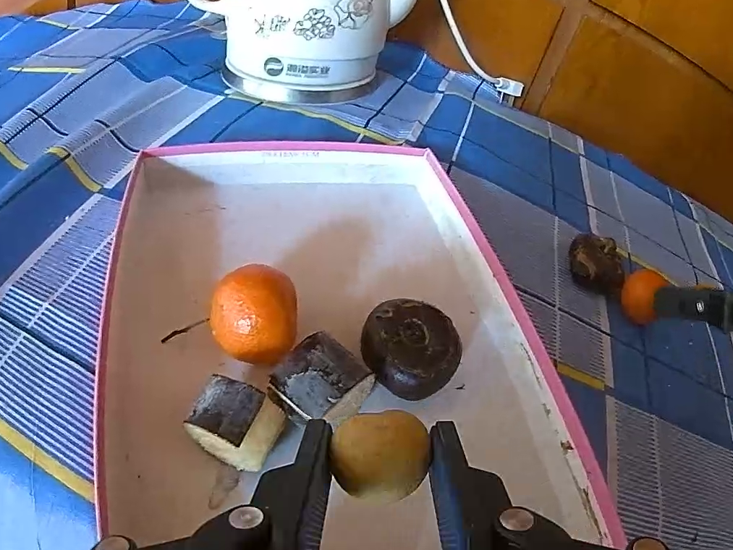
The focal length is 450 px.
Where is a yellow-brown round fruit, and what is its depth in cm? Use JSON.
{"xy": [379, 453], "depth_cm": 10.6}
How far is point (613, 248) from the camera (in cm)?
28.7
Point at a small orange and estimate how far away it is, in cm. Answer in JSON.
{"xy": [255, 299], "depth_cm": 16.7}
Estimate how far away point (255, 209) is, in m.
0.25
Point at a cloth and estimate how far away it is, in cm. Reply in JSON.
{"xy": [5, 195], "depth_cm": 19.0}
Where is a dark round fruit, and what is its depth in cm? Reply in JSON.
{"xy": [411, 346], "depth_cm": 18.7}
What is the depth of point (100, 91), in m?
0.30
